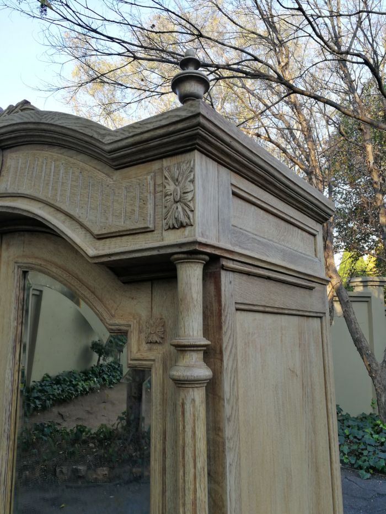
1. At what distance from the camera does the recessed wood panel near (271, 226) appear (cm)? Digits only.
161.4
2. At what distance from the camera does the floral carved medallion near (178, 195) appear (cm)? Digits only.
129.1
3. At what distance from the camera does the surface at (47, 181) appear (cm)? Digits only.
150.7
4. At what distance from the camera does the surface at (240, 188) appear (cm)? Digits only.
146.1
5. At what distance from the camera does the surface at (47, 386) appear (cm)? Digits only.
163.1
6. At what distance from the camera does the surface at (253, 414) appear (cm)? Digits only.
141.8
